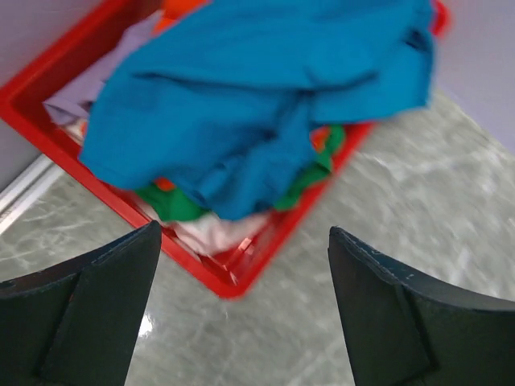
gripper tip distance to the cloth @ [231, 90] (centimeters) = 16
